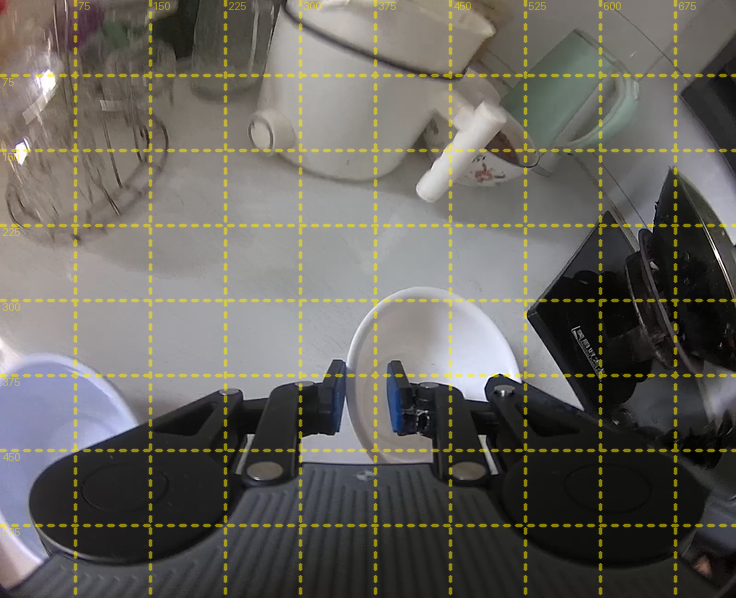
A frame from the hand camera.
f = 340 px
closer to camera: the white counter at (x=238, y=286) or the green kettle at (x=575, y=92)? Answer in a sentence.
It's the white counter.

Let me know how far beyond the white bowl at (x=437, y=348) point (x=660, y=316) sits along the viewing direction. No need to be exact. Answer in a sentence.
It's 12 cm deeper.

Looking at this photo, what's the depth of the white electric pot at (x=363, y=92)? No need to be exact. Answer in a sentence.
That's 22 cm.

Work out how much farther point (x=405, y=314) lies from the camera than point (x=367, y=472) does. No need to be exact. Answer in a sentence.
It's 13 cm farther away.

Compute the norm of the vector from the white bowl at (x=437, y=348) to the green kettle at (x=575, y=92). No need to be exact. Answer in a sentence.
They're about 45 cm apart.

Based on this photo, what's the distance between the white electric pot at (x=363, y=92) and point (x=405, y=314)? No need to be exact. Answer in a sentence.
They're about 16 cm apart.

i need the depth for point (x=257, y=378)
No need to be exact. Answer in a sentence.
I'd say 21 cm.

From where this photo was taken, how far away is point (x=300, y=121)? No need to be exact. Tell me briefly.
About 25 cm from the camera.

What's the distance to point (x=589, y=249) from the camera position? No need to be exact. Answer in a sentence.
The camera is 45 cm from point (x=589, y=249).

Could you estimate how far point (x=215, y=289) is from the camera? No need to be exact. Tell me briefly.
Close to 22 cm.

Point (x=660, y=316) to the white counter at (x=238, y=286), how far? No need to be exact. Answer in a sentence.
The distance is about 48 cm.

